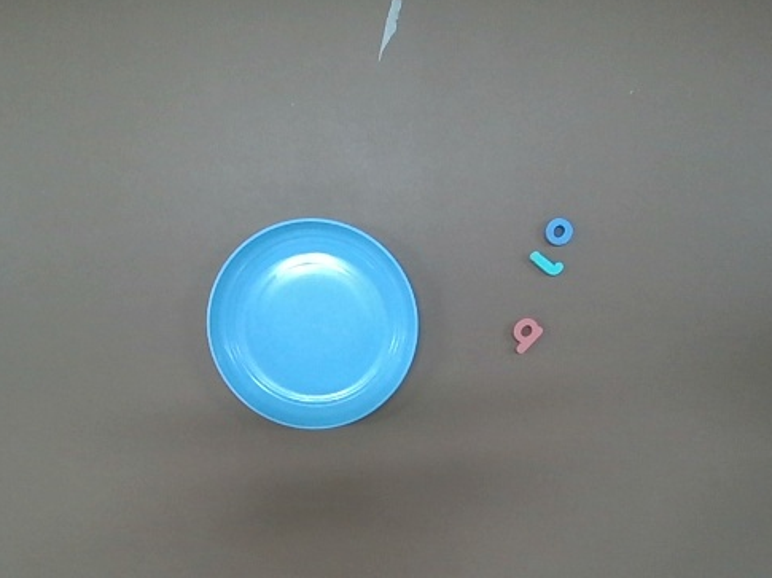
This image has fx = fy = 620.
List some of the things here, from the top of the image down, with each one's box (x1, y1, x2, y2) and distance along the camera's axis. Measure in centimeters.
- blue plate: [207, 218, 419, 428]; 59.7 cm
- red letter: [514, 318, 544, 353]; 60.0 cm

